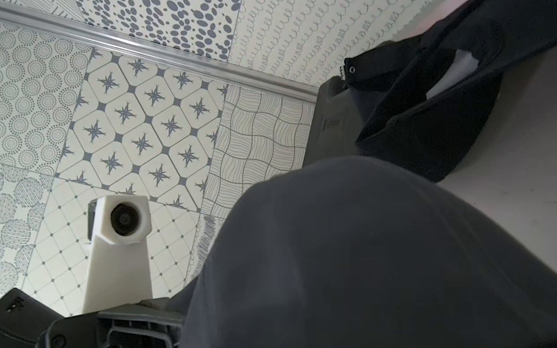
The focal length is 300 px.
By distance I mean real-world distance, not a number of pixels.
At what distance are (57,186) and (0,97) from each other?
23.1 centimetres

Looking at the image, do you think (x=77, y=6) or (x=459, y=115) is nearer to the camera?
(x=459, y=115)

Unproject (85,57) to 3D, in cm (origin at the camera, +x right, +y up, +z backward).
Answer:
(-46.1, 26.1, -66.1)

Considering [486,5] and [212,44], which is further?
[212,44]

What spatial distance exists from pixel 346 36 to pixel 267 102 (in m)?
0.24

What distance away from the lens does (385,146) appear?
0.32m

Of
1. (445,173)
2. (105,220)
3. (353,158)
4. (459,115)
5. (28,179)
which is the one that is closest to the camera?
(353,158)

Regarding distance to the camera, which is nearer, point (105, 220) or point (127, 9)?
point (105, 220)

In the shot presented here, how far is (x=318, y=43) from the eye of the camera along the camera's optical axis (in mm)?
629

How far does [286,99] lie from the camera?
79.7 centimetres

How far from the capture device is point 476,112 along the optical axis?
0.32m

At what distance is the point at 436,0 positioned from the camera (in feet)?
1.62

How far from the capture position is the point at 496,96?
0.32 meters

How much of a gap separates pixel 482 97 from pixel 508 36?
0.05m

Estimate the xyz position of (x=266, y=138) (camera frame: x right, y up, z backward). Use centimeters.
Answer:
(-3.5, 8.3, -76.4)

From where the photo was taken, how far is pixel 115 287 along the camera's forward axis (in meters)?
0.18

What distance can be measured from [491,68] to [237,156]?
54.4 centimetres

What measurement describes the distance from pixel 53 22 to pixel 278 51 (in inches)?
20.44

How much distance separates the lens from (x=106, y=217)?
17.8 centimetres

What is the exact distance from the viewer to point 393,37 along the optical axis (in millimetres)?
585

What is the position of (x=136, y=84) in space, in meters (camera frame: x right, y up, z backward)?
(-0.346, 0.204, -0.688)

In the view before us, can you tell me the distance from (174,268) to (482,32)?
2.054ft

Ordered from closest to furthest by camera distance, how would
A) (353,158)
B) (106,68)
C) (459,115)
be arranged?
(353,158) < (459,115) < (106,68)
